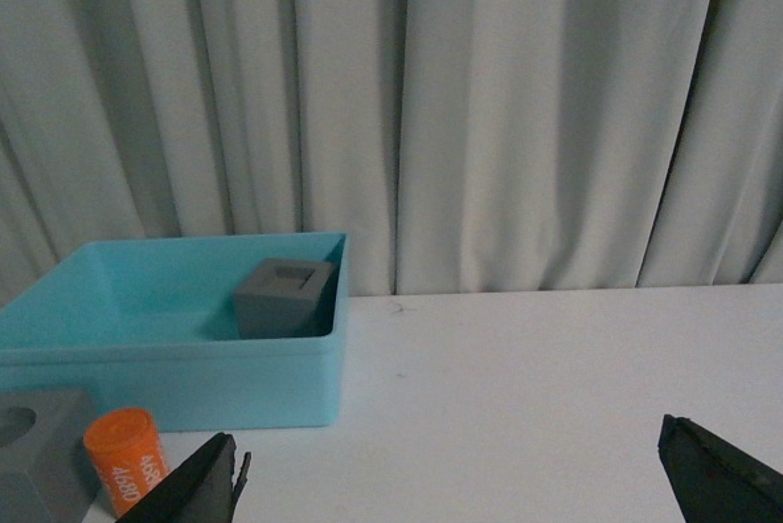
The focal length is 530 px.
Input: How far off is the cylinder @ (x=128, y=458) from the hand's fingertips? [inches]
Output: 12.9 in.
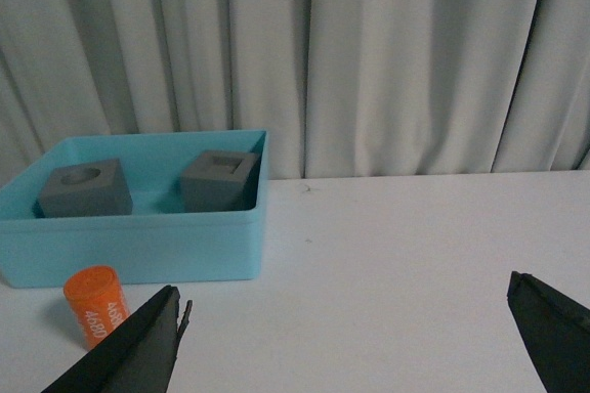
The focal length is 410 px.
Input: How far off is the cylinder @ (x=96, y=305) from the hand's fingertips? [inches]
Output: 12.8 in.
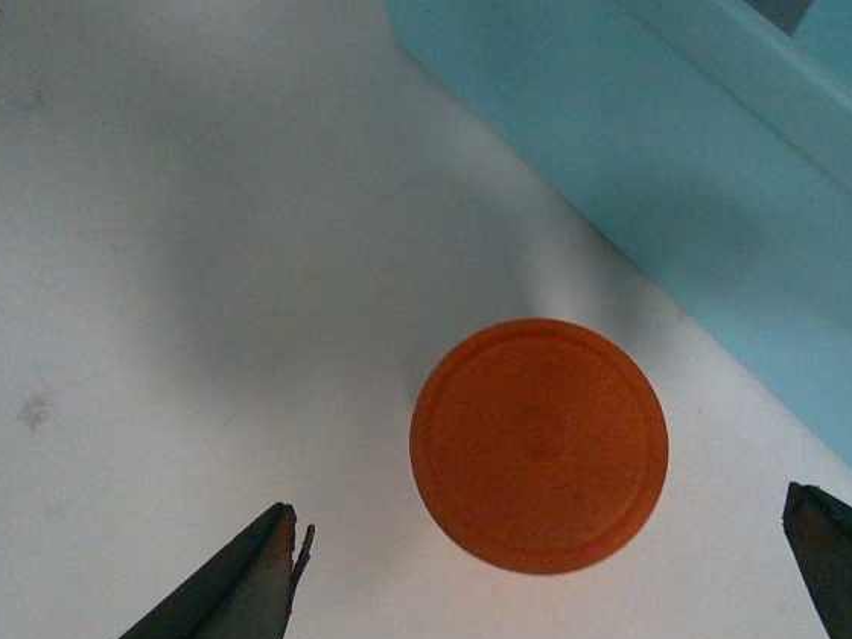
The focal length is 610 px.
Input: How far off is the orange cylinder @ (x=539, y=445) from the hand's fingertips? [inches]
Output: 0.5 in.
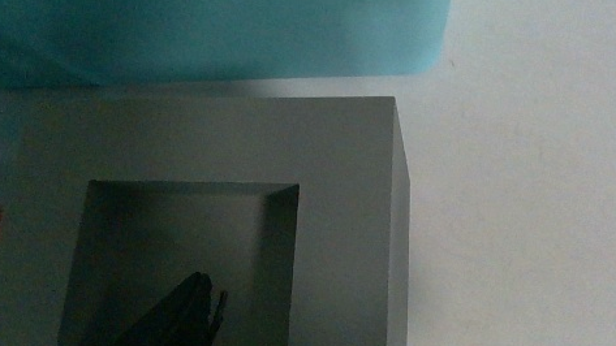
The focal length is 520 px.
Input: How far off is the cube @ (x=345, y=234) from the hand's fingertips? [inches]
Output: 0.6 in.
